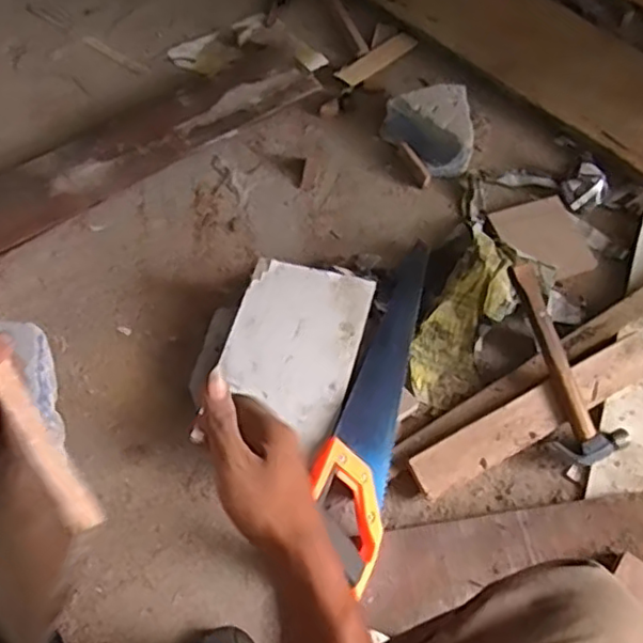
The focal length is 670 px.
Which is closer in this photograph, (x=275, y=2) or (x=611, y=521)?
(x=611, y=521)

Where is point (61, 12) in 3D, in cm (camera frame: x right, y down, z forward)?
(-46.2, -55.0, 119.9)

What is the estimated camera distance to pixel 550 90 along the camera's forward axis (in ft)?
3.62

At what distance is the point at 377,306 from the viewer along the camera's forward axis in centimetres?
83.3

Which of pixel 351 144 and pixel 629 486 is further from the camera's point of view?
pixel 351 144

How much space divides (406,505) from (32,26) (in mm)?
1015

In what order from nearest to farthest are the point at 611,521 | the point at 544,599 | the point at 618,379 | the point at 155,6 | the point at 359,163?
1. the point at 544,599
2. the point at 611,521
3. the point at 618,379
4. the point at 359,163
5. the point at 155,6

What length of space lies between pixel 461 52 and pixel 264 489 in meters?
0.95

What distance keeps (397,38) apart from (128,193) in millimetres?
540

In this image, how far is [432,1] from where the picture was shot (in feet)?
3.92

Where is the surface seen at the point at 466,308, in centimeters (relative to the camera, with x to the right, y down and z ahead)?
(18.7, -1.7, 87.4)

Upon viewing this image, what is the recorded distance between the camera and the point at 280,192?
100.1cm

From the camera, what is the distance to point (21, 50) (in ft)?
3.70

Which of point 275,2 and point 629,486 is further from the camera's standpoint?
point 275,2

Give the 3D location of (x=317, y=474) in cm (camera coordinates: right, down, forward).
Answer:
(-0.4, 15.6, 68.7)

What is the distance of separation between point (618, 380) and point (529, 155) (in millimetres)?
410

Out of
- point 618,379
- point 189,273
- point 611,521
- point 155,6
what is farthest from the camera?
point 155,6

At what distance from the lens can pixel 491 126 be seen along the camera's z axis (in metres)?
1.08

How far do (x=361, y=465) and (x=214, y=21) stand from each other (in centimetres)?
85.2

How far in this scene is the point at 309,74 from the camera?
3.513 ft

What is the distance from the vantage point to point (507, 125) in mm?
1079

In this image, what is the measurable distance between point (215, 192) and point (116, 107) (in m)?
0.24

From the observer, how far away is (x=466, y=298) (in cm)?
87.3
